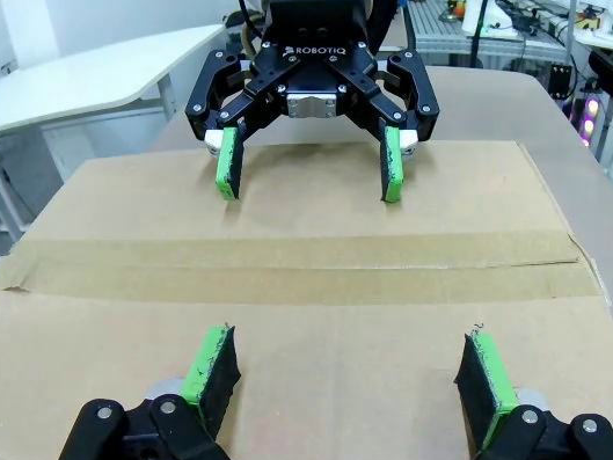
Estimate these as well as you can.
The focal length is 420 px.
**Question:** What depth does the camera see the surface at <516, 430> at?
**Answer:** I'd estimate 8.2 cm.

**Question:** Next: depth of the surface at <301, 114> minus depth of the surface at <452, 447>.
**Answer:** Around 13.3 cm deeper.

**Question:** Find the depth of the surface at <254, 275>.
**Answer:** 20.0 cm or so.

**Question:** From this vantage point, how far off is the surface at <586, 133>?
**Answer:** It's 173.5 cm away.

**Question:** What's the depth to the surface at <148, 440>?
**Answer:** Approximately 9.1 cm.

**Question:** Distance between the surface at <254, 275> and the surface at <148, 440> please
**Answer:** Close to 11.4 cm.

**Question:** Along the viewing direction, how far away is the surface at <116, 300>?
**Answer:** Depth: 19.6 cm.

